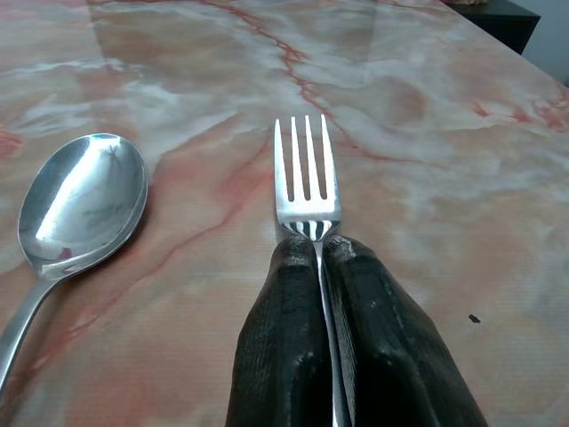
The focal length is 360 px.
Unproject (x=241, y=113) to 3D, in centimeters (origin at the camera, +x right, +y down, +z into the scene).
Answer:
(-2.3, -5.5, 20.1)

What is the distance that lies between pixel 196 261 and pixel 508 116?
198 millimetres

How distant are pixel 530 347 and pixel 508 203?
0.222 feet

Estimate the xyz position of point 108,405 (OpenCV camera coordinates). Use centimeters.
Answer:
(-4.4, 4.8, 9.0)

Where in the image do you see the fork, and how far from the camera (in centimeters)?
(308, 210), 13.8 centimeters

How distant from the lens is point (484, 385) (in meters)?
0.096

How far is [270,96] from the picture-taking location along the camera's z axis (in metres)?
0.218

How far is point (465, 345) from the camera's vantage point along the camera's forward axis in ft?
0.341

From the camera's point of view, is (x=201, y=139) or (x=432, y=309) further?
(x=201, y=139)

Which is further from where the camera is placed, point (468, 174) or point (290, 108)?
point (290, 108)

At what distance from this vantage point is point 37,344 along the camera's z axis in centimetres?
10.0

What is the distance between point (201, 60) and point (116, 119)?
95 mm

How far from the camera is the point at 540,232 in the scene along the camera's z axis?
138mm

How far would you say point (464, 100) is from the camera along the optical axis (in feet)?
0.733

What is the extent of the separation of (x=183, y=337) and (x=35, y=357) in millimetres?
39

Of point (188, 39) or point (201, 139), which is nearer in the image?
point (201, 139)

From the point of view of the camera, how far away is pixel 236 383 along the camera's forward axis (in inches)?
2.38

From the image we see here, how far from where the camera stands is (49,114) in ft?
0.643
